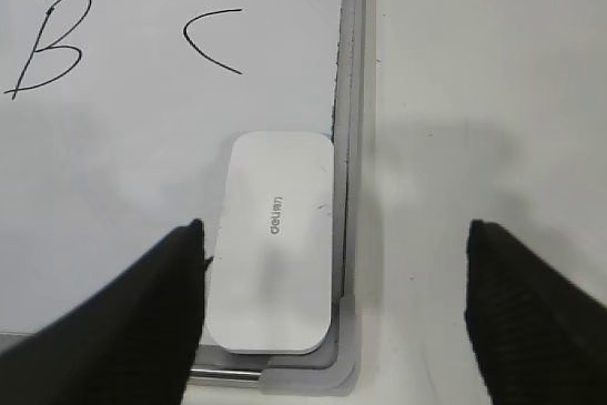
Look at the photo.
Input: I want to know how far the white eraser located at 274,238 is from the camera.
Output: 26.8 cm.
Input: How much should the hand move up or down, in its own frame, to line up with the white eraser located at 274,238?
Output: Down: 7.9 cm.
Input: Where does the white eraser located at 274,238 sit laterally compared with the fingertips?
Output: Left: 2.7 cm.
